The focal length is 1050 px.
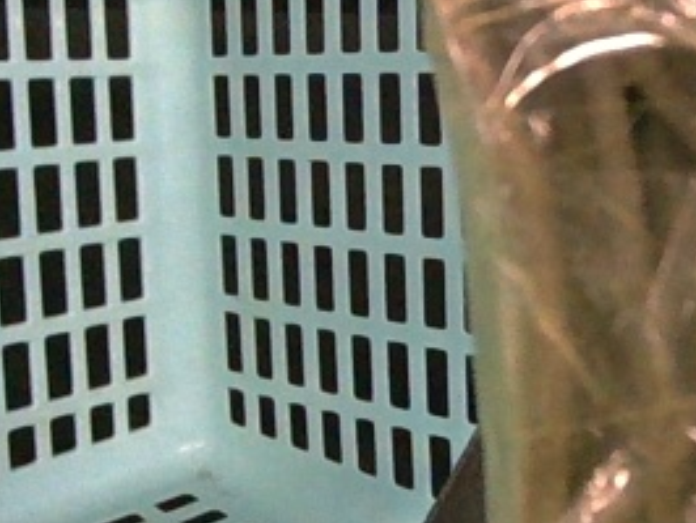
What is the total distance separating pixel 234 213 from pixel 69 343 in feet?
0.20

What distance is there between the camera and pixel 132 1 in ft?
1.14

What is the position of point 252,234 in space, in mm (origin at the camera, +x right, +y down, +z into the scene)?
(-28, -9, 330)

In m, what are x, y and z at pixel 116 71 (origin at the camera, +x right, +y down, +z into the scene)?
(-0.072, -0.060, 0.337)

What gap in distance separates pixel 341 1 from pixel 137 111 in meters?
0.09

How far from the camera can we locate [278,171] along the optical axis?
324 mm

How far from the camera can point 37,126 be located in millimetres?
340

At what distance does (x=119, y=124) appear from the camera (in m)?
0.34

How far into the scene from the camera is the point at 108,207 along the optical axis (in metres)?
0.34

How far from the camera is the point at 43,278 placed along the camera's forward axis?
1.087ft

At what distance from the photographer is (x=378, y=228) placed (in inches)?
11.18

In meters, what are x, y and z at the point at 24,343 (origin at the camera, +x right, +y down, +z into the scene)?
(-0.094, 0.023, 0.327)

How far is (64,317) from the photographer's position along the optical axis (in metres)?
0.33

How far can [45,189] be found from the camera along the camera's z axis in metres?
0.34
